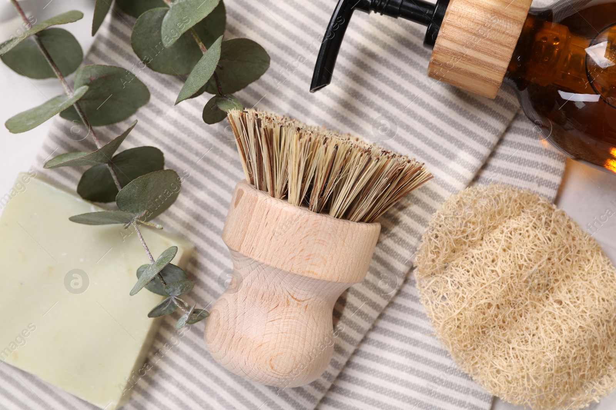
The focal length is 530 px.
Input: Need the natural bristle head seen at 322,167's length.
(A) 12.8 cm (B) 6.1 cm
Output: B
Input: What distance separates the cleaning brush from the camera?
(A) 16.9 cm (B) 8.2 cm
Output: A
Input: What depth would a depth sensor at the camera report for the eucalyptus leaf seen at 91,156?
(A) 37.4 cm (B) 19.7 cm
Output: B
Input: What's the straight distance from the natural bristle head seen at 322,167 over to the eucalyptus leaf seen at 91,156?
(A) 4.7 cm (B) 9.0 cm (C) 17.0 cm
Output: B
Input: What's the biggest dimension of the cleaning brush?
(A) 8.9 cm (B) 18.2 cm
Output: A
